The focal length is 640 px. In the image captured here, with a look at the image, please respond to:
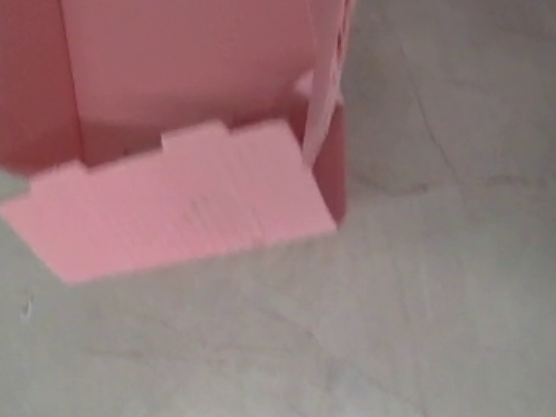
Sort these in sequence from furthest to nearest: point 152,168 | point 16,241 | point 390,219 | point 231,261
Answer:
point 16,241 > point 231,261 > point 390,219 > point 152,168

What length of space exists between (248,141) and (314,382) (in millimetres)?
83

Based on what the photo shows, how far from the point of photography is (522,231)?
17.8 centimetres

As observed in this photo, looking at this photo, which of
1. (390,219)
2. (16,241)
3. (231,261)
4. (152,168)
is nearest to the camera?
(152,168)

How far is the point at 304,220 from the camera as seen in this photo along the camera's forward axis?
181 mm

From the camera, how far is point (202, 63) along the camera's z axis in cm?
22.1

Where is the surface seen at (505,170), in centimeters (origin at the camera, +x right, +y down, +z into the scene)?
(6.3, -1.0, 18.0)

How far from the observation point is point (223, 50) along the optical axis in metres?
0.217

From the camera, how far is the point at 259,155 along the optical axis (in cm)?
16.5

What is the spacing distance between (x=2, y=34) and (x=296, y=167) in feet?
0.407

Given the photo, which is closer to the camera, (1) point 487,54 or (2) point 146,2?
(1) point 487,54

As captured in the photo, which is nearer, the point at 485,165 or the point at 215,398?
the point at 485,165

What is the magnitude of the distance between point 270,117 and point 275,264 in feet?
0.157

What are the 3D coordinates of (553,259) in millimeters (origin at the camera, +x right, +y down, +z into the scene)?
(75, 14, 174)

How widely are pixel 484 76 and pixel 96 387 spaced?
6.71 inches

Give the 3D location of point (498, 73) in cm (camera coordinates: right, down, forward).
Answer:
(6.2, -3.7, 18.3)

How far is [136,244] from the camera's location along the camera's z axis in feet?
0.633

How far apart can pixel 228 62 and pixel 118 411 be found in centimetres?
13.1

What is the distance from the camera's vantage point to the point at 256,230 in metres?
0.185

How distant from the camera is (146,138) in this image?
8.97 inches

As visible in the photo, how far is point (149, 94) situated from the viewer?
0.229 meters

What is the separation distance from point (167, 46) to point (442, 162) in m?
0.104

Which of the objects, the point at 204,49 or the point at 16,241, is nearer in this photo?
the point at 204,49
